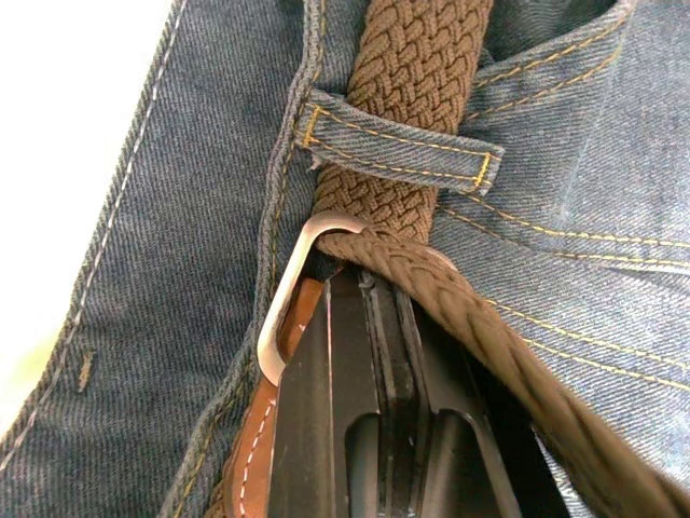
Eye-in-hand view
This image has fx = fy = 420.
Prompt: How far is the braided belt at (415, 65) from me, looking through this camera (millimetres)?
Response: 95 mm.

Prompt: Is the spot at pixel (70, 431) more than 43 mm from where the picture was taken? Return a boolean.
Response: True

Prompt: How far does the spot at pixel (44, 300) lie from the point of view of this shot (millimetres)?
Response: 97 mm.

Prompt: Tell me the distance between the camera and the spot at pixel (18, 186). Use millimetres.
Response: 99 mm.

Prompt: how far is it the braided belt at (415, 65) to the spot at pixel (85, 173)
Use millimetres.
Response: 81 mm.

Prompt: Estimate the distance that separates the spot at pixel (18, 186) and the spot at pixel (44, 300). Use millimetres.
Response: 28 mm.

